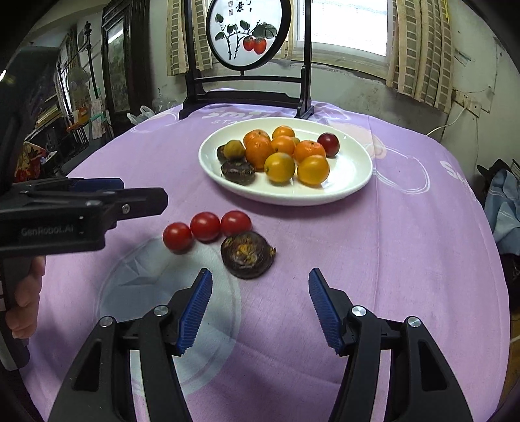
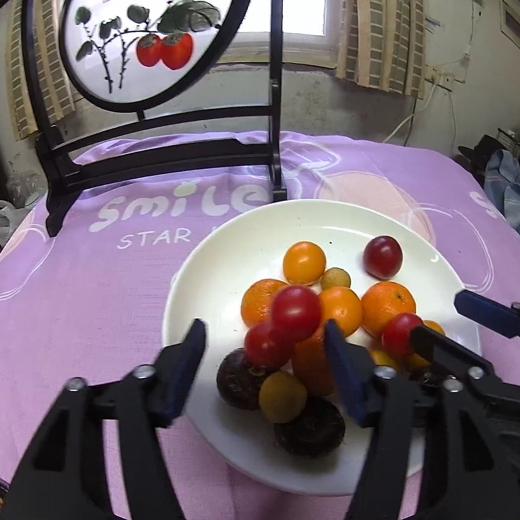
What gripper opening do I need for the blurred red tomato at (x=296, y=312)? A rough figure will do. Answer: 25 mm
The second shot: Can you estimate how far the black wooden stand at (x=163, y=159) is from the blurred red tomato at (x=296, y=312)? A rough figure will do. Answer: 292 mm
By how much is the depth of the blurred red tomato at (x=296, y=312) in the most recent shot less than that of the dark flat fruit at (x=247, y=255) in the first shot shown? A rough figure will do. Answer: 56 mm
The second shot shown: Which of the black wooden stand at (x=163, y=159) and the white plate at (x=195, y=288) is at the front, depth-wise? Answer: The white plate
